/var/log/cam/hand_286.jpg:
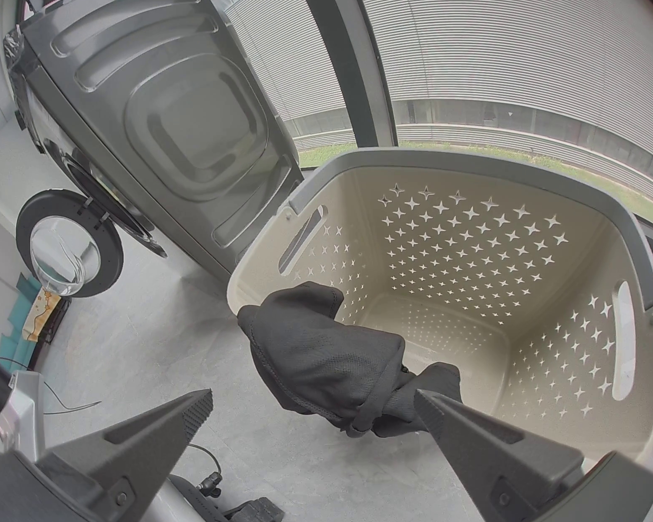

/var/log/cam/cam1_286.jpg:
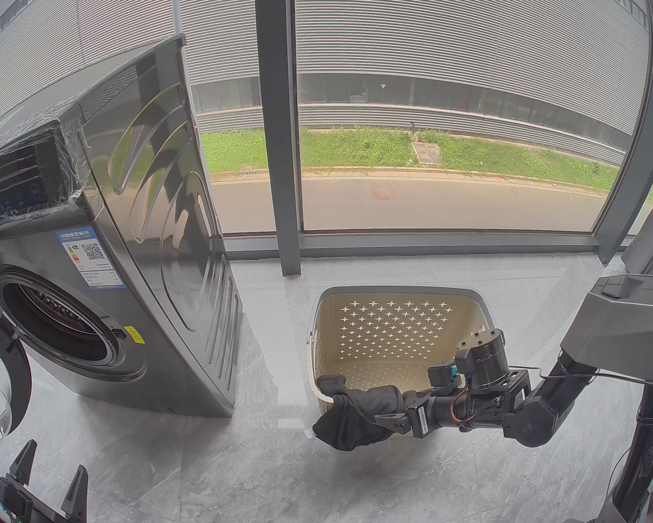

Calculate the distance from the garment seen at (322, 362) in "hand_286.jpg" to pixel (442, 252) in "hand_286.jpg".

289 millimetres.

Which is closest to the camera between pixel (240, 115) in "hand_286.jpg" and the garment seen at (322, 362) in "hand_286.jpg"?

The garment seen at (322, 362) in "hand_286.jpg".

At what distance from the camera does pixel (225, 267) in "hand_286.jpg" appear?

441 millimetres.

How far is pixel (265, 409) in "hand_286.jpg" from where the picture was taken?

433 millimetres.

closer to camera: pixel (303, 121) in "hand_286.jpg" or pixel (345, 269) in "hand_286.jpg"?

Pixel (345, 269) in "hand_286.jpg".

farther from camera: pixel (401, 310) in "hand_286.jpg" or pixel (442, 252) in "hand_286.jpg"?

Pixel (401, 310) in "hand_286.jpg".

